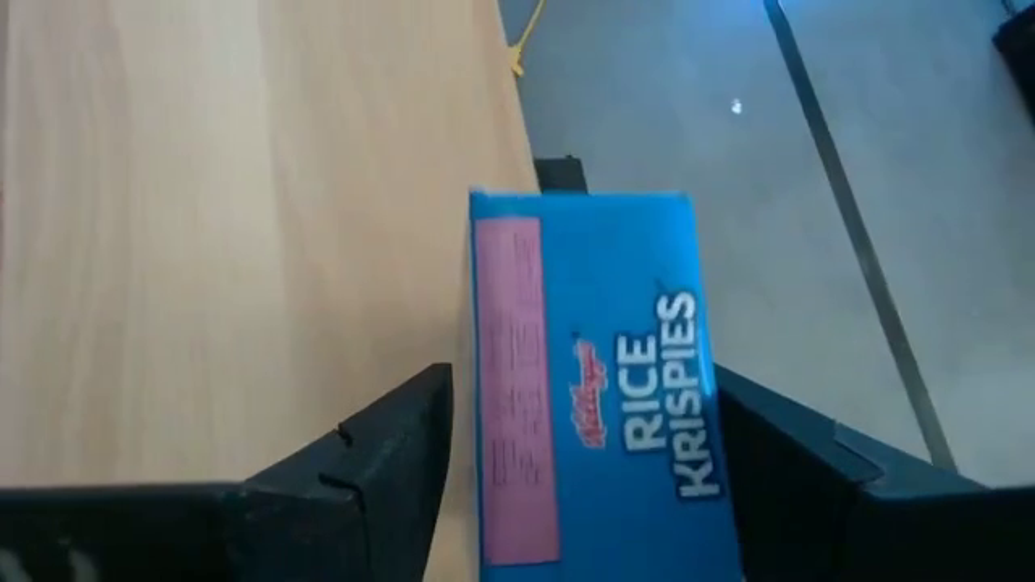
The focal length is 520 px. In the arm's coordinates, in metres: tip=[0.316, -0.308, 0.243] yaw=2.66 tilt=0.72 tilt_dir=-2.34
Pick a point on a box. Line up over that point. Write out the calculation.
Box: pixel (591, 372)
Where the gripper would land: (577, 380)
Gap right in the picture ≈ -0.005 m (as if seen from straight overhead; perspective puts the point's pixel right of the landing spot)
Gap up in the picture ≈ -0.003 m
Picture right, in the arm's axes = (cos(yaw), sin(yaw)) = (cos(2.66), sin(2.66)) = (-0.886, 0.463)
Picture up, in the arm's axes = (-sin(yaw), cos(yaw)) = (-0.463, -0.886)
Move = gap right * picture right + gap up * picture up = -0.005 * (-0.886, 0.463) + (-0.003) * (-0.463, -0.886) = (0.006, 0.000) m
New position = tip + move = (0.316, -0.308) + (0.006, 0.000) = (0.322, -0.308) m
Distance to move = sqrt(0.006^2 + 0.000^2) = 0.006 m
Lined up to begin with (within 0.02 m)? 0.006 < 0.02, so yes
